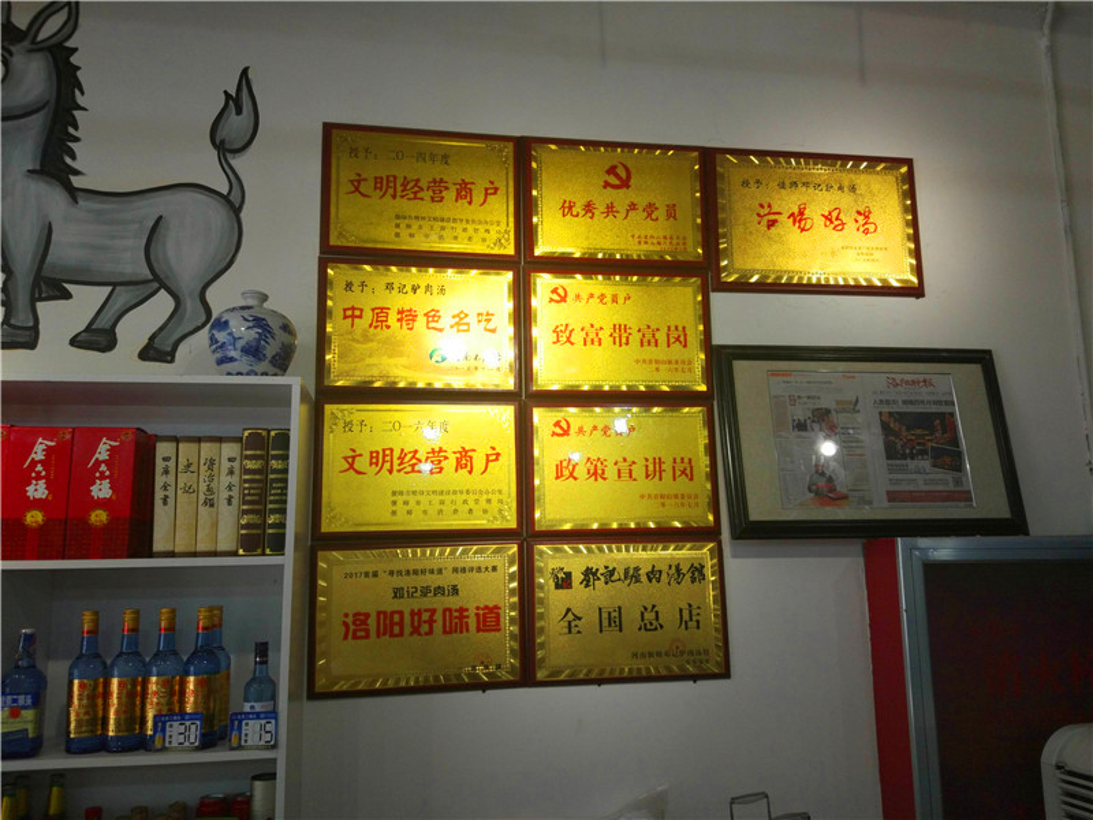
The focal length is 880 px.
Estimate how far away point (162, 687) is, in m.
1.75
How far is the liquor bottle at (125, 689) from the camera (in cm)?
177.3
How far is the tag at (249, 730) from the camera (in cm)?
171.4
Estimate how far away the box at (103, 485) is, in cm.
180.3
